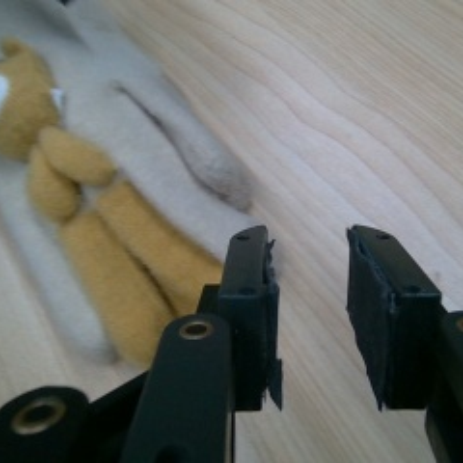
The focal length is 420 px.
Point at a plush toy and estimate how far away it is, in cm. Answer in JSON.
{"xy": [118, 186], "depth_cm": 15.9}
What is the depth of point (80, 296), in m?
0.16
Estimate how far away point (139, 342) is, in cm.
14.8
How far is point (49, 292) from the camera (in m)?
0.17
